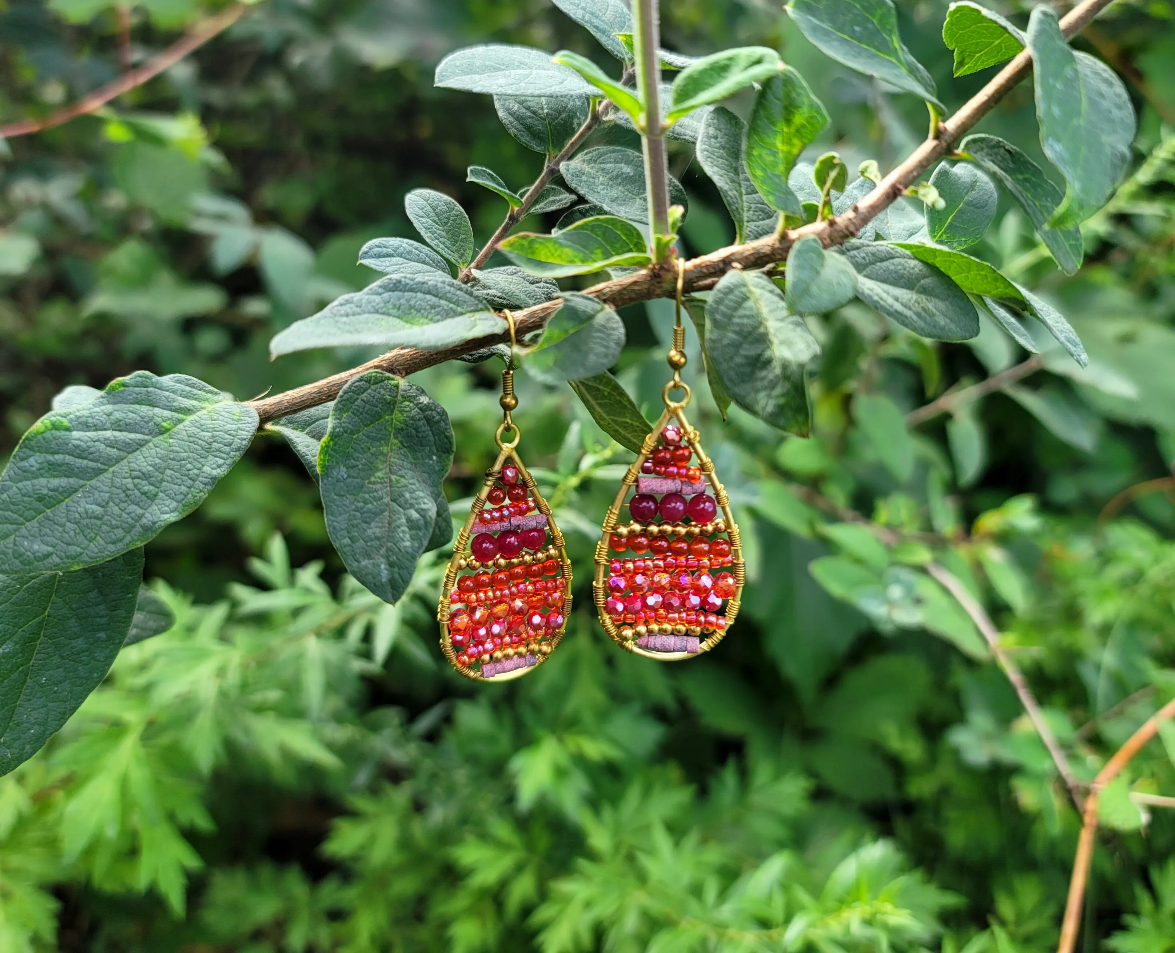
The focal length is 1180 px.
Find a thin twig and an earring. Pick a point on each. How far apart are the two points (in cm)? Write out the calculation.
Thin twig: at (1011, 674), depth ≈ 30.0 cm
Earring: at (670, 538), depth ≈ 18.6 cm
Difference in the image plane ≈ 10.3 cm
Depth difference = 30.0 - 18.6 = 11.4 cm
Straight-line distance = √(difference in the image plane² + depth difference²) = √(10.3² + 11.4²) = 15.4 cm
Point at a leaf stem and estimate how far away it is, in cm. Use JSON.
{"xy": [532, 191], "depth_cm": 18.5}
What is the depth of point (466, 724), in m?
0.33
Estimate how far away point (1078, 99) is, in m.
0.14
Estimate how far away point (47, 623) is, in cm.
16.1
